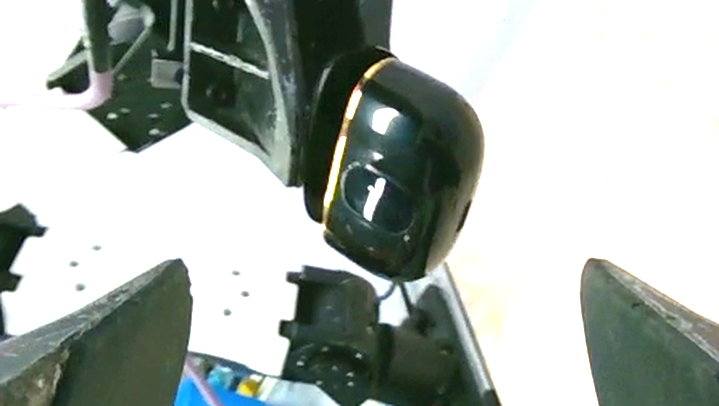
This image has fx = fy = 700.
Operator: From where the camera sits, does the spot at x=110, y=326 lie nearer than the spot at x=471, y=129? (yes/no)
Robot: yes
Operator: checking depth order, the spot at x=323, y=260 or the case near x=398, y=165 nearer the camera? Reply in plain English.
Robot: The case near x=398, y=165, by the look of it.
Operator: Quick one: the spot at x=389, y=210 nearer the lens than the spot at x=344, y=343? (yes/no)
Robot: yes
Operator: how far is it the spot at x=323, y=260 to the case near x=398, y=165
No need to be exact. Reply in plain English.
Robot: Roughly 29 in in a straight line.
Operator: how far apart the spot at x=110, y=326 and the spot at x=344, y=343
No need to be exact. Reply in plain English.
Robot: approx 16 in
